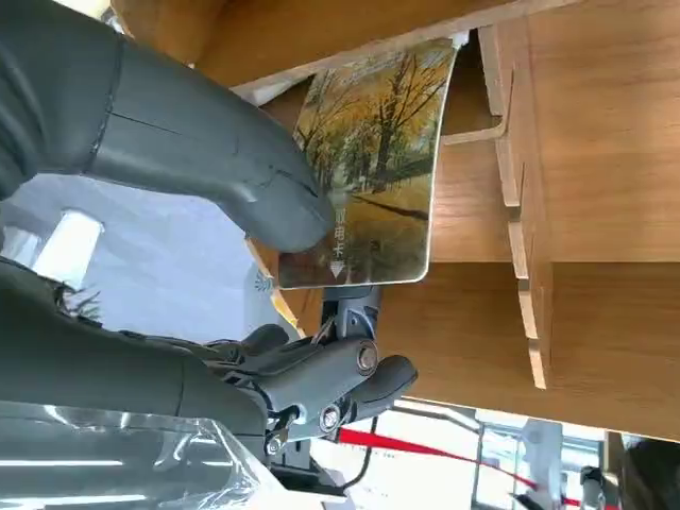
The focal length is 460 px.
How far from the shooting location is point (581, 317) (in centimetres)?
18.9

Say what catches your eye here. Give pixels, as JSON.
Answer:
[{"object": "card", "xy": [377, 158]}]

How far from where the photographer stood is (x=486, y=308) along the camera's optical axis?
21.3 cm

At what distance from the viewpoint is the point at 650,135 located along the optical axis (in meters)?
0.15

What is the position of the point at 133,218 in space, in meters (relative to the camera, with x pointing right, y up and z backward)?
(-1.158, 0.205, -2.518)

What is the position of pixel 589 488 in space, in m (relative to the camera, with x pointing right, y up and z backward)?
(0.945, -0.888, -1.770)

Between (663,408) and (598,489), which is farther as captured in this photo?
(598,489)

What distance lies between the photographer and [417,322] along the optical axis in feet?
0.75

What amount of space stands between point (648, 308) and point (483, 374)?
67mm

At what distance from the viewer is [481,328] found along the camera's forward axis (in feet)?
0.69

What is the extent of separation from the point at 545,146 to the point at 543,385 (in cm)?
9.0

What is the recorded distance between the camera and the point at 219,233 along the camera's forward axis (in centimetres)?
242.1

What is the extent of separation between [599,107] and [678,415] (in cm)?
10.6

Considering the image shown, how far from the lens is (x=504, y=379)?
193 millimetres

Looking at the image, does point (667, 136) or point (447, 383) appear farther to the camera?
point (447, 383)

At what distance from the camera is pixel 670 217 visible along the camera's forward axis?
0.17 meters

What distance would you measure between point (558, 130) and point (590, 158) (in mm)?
16

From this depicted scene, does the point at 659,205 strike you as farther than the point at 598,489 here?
No
